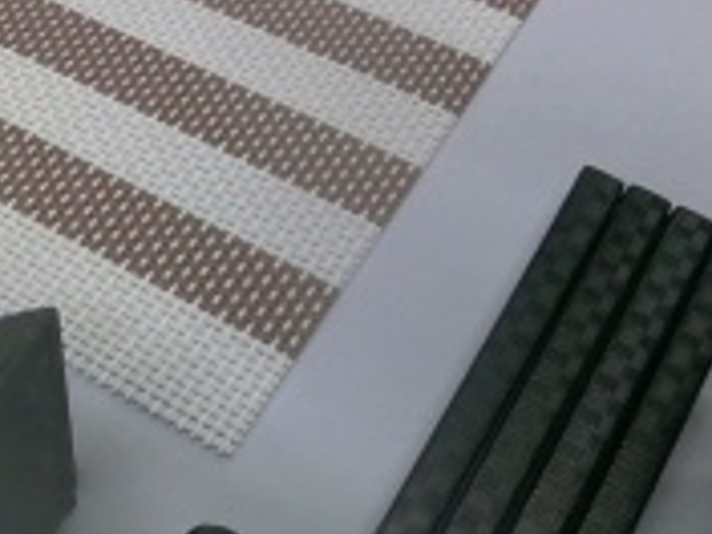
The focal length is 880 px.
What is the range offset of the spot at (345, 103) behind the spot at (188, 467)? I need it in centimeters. approximately 2.9 centimetres
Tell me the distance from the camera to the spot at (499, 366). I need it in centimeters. approximately 10.4 centimetres
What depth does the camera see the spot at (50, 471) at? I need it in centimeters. approximately 8.4 centimetres
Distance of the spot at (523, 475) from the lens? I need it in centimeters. approximately 9.7 centimetres
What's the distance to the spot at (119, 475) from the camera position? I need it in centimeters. approximately 10.0 centimetres
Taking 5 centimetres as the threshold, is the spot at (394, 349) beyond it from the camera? yes
